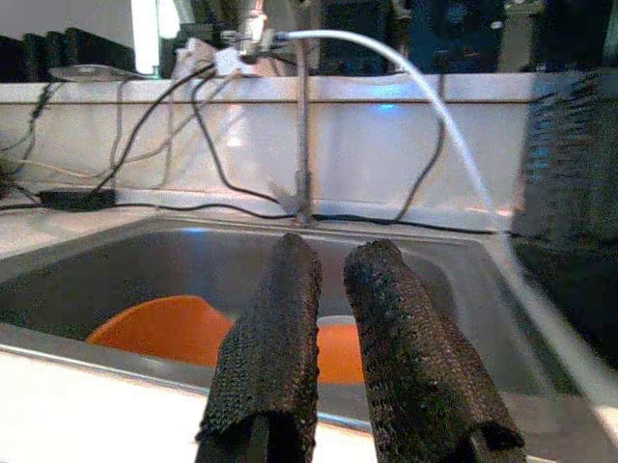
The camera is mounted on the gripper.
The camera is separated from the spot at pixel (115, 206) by 748 mm.
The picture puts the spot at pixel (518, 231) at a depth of 447 mm.
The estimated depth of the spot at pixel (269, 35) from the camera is 392 mm.
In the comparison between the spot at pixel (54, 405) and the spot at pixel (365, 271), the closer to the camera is the spot at pixel (365, 271).
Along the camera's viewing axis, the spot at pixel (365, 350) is 80 mm out.
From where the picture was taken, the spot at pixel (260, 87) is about 632 mm away.
